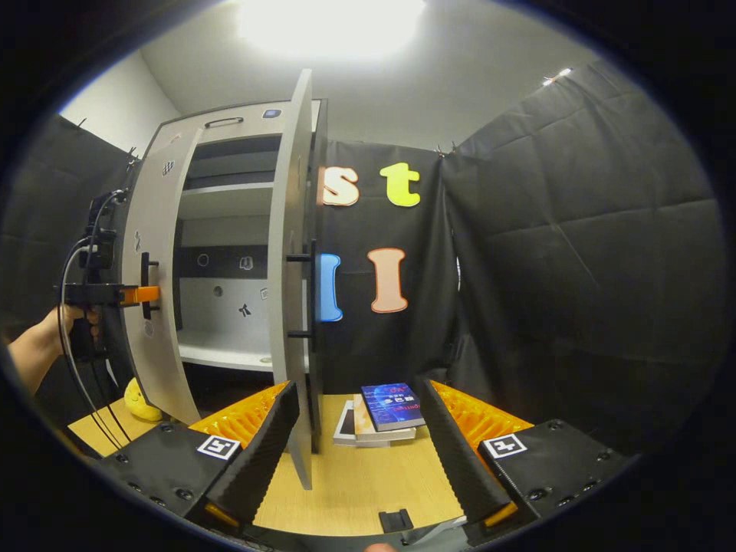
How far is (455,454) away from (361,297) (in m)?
0.94

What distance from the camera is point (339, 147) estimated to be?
3.317ft

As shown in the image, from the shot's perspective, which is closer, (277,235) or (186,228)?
(277,235)

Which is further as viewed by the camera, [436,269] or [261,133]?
[436,269]

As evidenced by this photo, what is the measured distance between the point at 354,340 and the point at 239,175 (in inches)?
33.18

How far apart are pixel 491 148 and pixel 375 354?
1.06m

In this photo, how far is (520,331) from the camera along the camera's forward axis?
66.2 centimetres

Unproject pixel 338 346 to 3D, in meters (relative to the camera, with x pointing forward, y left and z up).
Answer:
(0.987, 0.123, -0.334)

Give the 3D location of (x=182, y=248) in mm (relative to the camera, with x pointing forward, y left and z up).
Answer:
(710, 678, 119)

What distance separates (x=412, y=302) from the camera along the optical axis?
3.458ft

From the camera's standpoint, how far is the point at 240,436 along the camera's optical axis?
73 mm

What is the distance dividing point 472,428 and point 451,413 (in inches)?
0.66

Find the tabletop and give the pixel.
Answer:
(359, 483)

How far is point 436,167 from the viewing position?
1082 millimetres

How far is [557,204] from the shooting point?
1.585 feet

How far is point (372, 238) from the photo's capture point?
1.03 meters

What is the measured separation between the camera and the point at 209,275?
0.74 meters

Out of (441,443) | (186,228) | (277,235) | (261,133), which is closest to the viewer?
(441,443)
